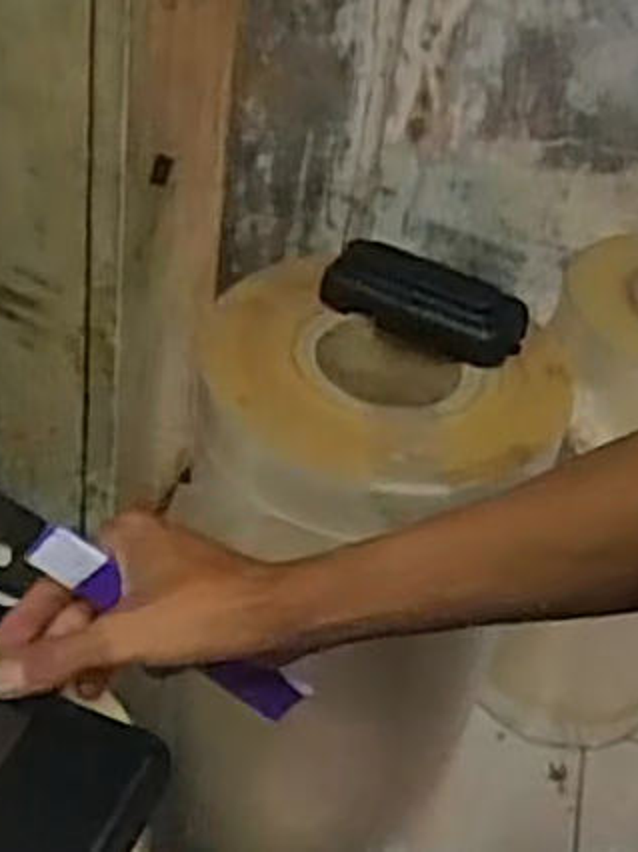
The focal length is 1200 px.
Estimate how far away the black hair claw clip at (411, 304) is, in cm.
63.0
